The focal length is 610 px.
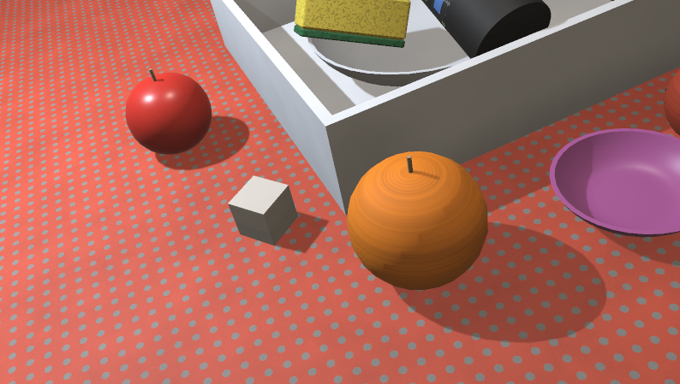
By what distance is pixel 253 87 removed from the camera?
0.561 metres

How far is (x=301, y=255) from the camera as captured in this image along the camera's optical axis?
0.395 m

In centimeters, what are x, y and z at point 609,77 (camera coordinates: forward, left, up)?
(44.7, -19.5, 8.3)

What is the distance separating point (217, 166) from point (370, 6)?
0.576 feet

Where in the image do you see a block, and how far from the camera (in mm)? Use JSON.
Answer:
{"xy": [263, 209], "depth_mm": 389}

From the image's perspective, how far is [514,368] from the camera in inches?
12.27

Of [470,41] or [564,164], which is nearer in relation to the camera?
[564,164]

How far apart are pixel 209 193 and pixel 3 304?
15.5cm

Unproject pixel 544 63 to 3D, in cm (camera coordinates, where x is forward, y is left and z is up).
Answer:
(41.2, -13.7, 8.6)

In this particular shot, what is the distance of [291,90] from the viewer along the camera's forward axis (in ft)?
1.358

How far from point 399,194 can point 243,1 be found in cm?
36.8

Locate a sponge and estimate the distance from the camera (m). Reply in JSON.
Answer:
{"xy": [351, 17], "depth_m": 0.488}

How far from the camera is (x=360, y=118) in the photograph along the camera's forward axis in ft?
1.226

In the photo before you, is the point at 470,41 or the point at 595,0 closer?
the point at 470,41

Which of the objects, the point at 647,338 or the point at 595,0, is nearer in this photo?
the point at 647,338

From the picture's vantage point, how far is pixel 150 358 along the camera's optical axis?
354mm

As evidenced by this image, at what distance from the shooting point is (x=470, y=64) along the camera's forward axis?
0.389m

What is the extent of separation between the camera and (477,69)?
0.390 m

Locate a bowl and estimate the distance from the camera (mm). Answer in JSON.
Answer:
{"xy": [629, 181], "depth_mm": 388}

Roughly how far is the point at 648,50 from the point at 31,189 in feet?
1.612
